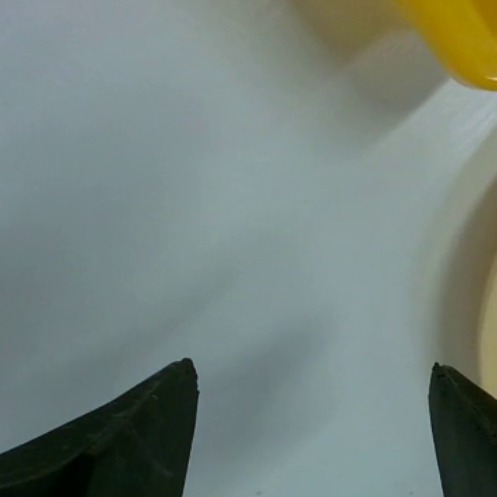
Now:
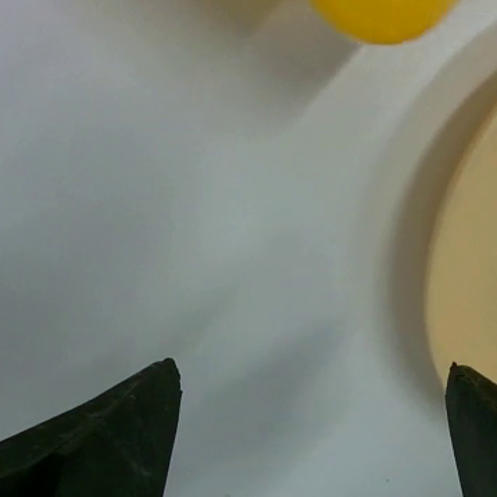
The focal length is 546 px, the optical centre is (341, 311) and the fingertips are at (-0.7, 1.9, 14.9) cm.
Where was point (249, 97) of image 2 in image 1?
[337, 120]
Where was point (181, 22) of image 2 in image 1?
[288, 42]
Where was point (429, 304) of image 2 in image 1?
[484, 324]
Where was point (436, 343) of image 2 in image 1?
[485, 365]
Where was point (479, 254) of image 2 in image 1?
out of view
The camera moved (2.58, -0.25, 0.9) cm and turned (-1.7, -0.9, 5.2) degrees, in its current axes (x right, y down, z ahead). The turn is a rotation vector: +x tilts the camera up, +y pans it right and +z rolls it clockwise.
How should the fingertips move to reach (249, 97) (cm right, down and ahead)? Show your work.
In image 1: (337, 120)
Lens distortion: small
Corrected for the turn = (337, 120) rotated by (1.7, 0.9, -5.2) degrees = (327, 102)
Disparity in x = 327 - 249 = 78 px
Pixels from centre = 327 - 341 = -14 px
Depth = (focal length × move right - pixels from centre × move ahead) / disparity = (546 × 2.58 - (-14) × 0.9) / 78 = (1408.68 - (-12.6)) / 78 = 1421.28 / 78 = 18.2 cm
Right of the camera = (x - centre x) × depth / focal length = (249 - 341) × 18.2 / 546 = -3.1 cm
Down from the camera = (y - centre y) × depth / focal length = (97 - 311) × 18.2 / 546 = -7.1 cm
From the fingertips = (right, down, depth) - fingertips = (-3.1, -7.1, 18.2) - (-0.7, 1.9, 14.9) = (-2.4, -9.0, 3.3) cm
Is that point where the fingertips would close? no
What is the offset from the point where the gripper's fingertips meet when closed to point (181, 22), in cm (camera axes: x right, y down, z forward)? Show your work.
In image 1: (288, 42)
Lens distortion: small
Corrected for the turn = (288, 42) rotated by (1.7, 0.9, -5.2) degrees = (271, 28)
Disparity in x = 271 - 181 = 90 px
Pixels from centre = 271 - 341 = -70 px
Depth = (focal length × move right - pixels from centre × move ahead) / disparity = (546 × 2.58 - (-70) × 0.9) / 90 = (1408.68 - (-63)) / 90 = 1471.68 / 90 = 16.4 cm
Right of the camera = (x - centre x) × depth / focal length = (181 - 341) × 16.4 / 546 = -4.8 cm
Down from the camera = (y - centre y) × depth / focal length = (22 - 311) × 16.4 / 546 = -8.7 cm
From the fingertips = (right, down, depth) - fingertips = (-4.8, -8.7, 16.4) - (-0.7, 1.9, 14.9) = (-4.1, -10.6, 1.5) cm
Is that point where the fingertips would close? no
